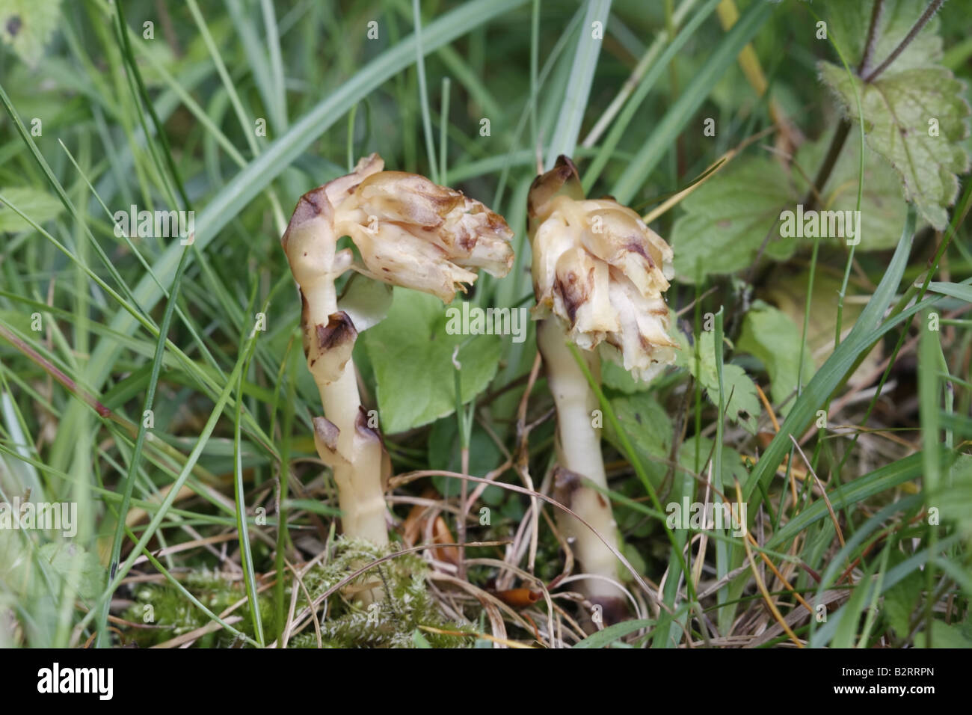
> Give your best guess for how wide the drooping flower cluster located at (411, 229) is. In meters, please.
0.023 meters.
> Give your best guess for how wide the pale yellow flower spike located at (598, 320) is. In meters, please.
0.029 meters.
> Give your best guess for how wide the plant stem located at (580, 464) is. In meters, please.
0.010 meters.
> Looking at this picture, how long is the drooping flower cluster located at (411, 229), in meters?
0.045 meters.
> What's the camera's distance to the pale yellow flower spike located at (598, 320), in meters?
0.227 meters.
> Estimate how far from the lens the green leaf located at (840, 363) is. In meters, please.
0.237 meters.
